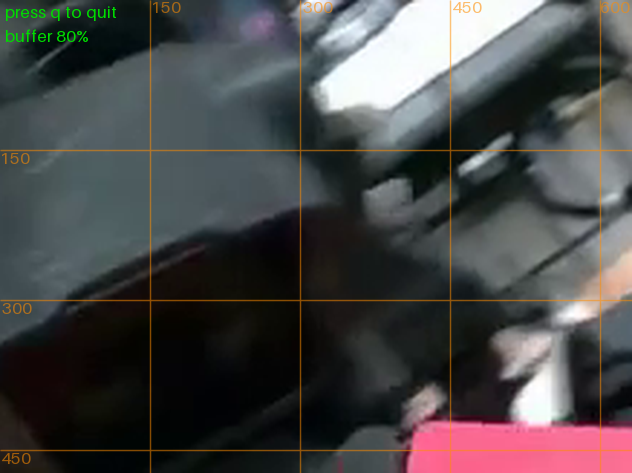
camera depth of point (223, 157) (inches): 5
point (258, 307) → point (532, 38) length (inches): 35
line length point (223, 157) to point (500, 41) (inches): 36
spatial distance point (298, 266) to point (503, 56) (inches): 35
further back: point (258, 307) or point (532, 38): point (532, 38)
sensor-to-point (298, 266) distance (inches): 5
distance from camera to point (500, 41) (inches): 39
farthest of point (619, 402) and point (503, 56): point (503, 56)
